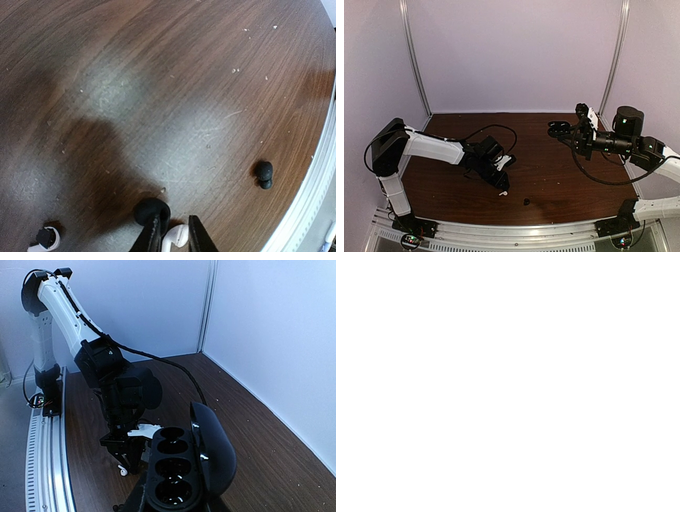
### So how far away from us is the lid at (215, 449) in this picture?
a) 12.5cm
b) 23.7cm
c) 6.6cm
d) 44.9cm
c

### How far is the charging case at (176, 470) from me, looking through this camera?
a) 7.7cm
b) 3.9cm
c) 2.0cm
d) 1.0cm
a

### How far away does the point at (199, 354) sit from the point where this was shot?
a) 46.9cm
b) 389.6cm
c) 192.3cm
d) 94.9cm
d

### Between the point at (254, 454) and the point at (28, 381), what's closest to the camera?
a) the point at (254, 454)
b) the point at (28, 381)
a

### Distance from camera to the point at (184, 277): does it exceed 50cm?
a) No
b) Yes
b

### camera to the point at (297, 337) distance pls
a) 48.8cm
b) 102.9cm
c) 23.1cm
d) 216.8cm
a

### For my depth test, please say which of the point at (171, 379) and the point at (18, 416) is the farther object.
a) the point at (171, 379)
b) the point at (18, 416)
a

